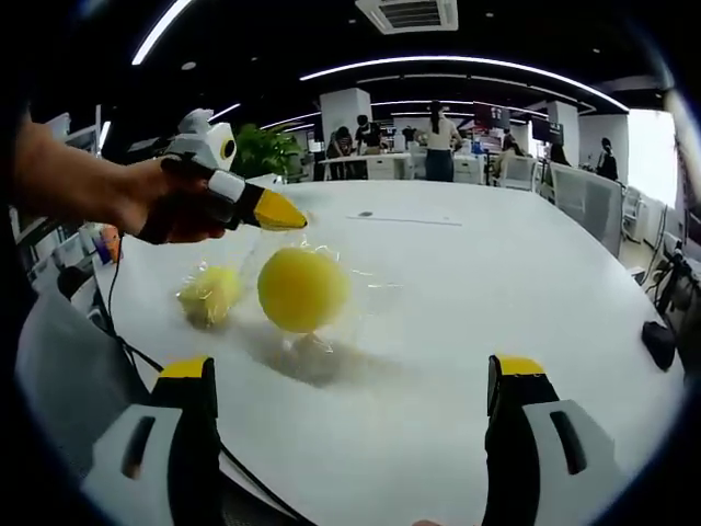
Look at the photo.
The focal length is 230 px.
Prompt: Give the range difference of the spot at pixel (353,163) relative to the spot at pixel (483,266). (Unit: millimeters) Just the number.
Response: 3284

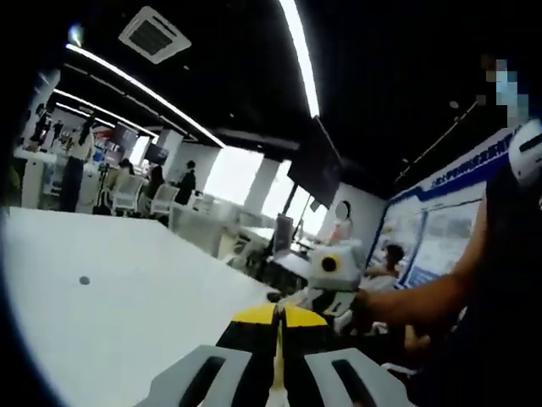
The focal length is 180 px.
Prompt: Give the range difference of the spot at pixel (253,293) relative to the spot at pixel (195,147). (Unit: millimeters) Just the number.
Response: -4646

